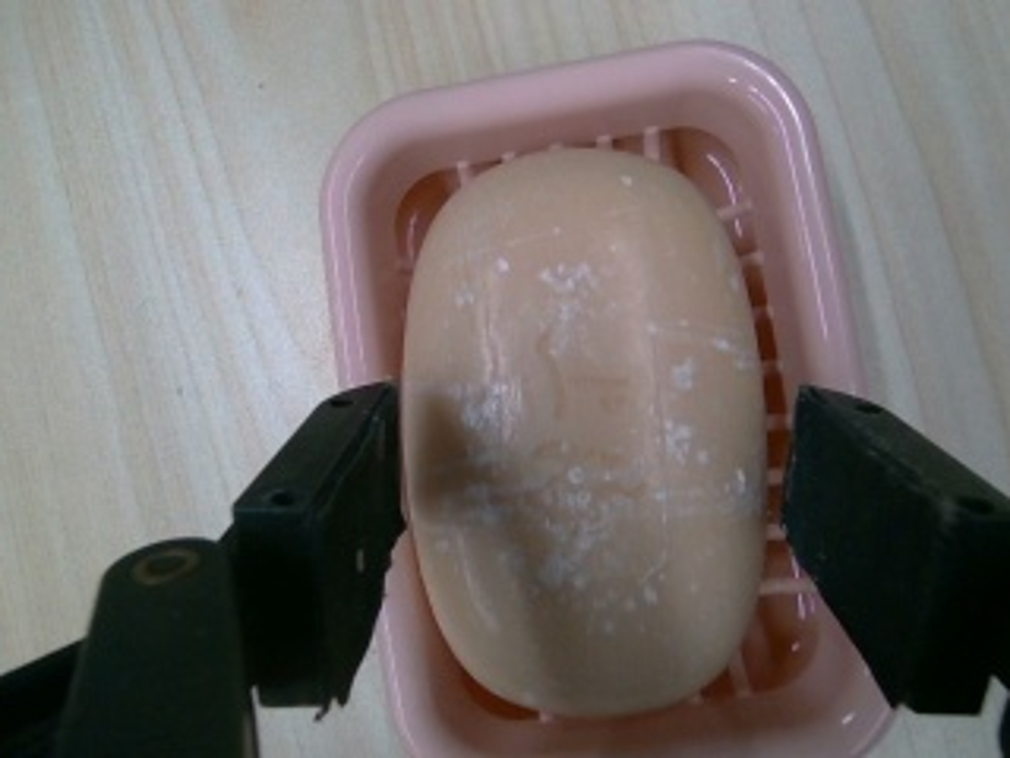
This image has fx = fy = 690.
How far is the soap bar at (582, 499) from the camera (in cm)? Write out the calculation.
Real size ~ 9.0 cm
Edge pixels: (582, 150), (582, 715)
Size in the image = 715 - 150 = 565 px
Depth = focal length * real size / size in the image = 690 * 9.0 / 565 = 11.0 cm
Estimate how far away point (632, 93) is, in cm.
11.6
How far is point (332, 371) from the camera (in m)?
0.15
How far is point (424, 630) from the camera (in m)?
0.12
